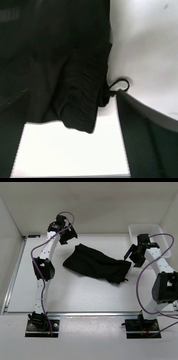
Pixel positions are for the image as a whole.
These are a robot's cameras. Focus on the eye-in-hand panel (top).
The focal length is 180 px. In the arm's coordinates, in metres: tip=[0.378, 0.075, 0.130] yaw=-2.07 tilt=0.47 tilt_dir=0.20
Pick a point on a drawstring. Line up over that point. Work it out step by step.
Drawstring: pixel (120, 84)
Where the gripper would land: (98, 49)
Offset right in the picture ≈ 0.033 m
Offset up in the picture ≈ -0.062 m
Picture right, in the arm's axes = (cos(yaw), sin(yaw)) = (cos(-2.07), sin(-2.07)) = (-0.479, -0.878)
Picture up, in the arm's axes = (-sin(yaw), cos(yaw)) = (0.878, -0.479)
Move = offset right * picture right + offset up * picture up = 0.033 * (-0.479, -0.878) + (-0.062) * (0.878, -0.479) = (-0.070, 0.001) m
Target = tip + move = (0.378, 0.075) + (-0.070, 0.001) = (0.308, 0.076) m
Length of the move = sqrt((-0.070)^2 + 0.001^2) = 0.070 m
Lined up already (within 0.02 m)? 0.070 >= 0.02, so no
